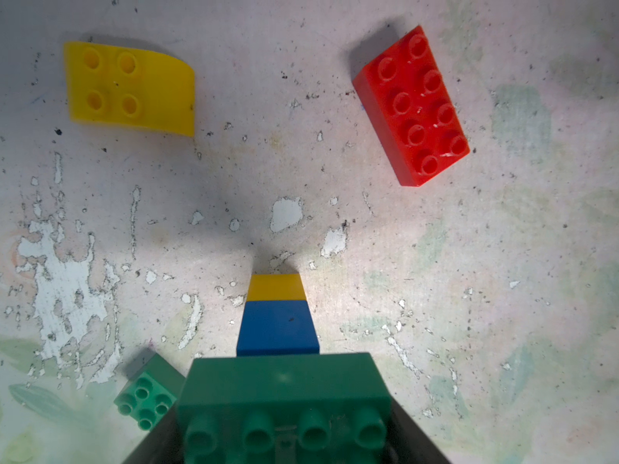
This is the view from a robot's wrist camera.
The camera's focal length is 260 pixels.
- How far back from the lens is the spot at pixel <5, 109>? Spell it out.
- thirteen centimetres
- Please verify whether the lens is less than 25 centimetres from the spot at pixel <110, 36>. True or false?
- true
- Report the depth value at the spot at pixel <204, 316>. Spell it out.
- seventeen centimetres
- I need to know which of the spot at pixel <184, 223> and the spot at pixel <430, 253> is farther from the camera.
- the spot at pixel <430, 253>
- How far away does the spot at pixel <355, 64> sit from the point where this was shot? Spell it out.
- fifteen centimetres
